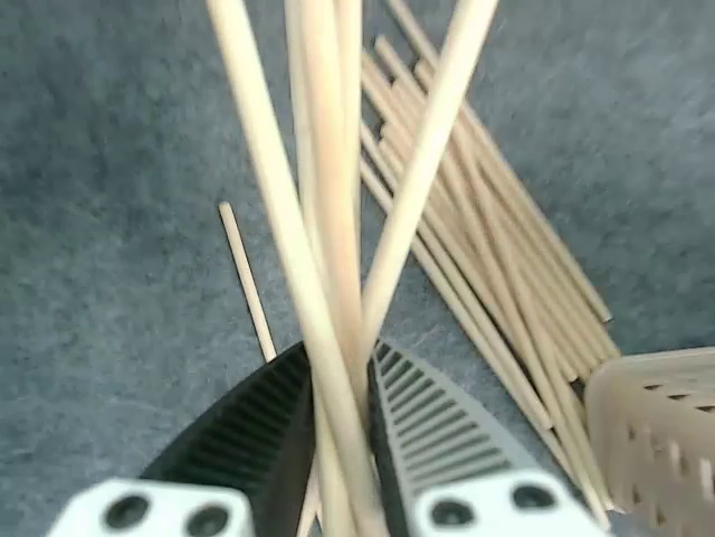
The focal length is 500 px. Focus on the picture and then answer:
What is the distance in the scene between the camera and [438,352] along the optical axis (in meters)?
0.246

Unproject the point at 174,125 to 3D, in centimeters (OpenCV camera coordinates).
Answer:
(-9.1, -7.1, 25.3)

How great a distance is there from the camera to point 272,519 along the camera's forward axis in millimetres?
85

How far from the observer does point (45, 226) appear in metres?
0.252

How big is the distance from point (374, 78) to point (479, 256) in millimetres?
102

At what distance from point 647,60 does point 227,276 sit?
0.233 meters

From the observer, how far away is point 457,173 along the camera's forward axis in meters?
0.248

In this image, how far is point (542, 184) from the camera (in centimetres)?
24.9

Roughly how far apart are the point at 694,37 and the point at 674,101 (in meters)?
0.034

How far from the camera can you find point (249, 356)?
24.7 centimetres

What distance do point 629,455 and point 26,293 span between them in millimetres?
287

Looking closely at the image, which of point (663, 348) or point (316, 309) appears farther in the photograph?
point (663, 348)

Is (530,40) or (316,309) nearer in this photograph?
(316,309)

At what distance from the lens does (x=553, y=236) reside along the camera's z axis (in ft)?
0.814

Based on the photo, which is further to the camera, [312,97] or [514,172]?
[514,172]

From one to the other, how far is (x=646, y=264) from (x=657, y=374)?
0.181 feet

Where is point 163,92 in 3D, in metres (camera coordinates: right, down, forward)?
(-0.097, -0.088, 0.253)

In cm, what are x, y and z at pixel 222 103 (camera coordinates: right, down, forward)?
(-6.7, -8.2, 25.3)

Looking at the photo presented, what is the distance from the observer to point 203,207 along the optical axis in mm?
251

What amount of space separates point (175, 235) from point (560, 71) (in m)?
0.207

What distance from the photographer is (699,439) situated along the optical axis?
0.548 ft
